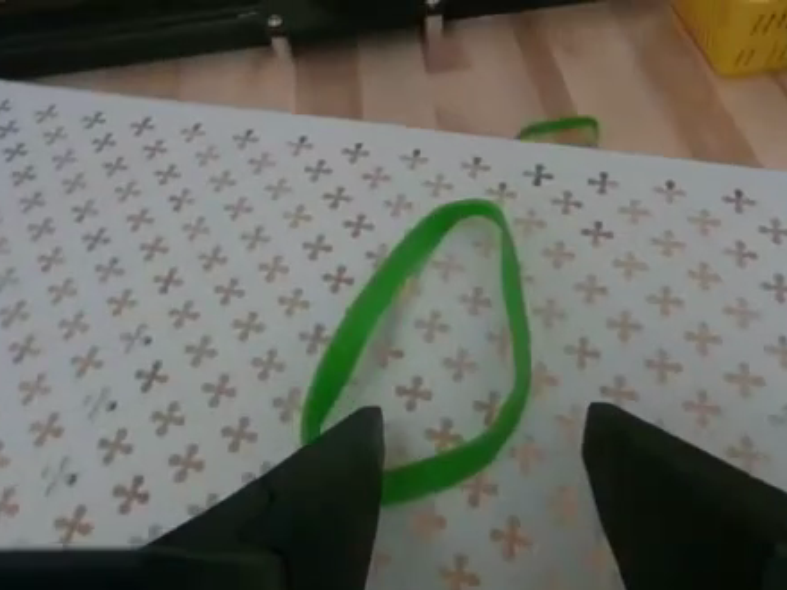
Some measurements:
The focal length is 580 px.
measured depth of the yellow basket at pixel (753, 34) (centimetres) = 34
gripper-frame in-plane TCP move to the yellow basket (centimetres) = right 18, up 10
